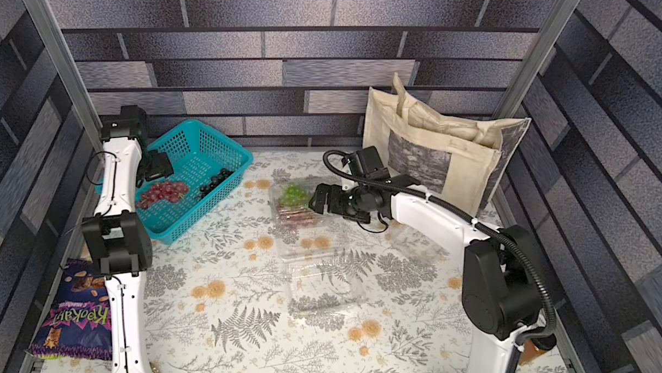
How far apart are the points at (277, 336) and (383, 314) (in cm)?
24.7
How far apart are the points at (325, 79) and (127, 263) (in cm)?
70.6
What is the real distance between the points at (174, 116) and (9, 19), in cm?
44.9
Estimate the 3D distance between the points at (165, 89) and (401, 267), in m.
0.794
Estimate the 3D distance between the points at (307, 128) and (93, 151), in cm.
66.9
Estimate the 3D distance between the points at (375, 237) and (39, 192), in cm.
83.5
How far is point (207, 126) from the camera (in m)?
1.161
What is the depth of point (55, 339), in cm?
82.7
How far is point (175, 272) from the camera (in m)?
0.977
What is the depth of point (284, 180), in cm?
116.6
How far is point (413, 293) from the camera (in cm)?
93.9
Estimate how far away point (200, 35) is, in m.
0.990
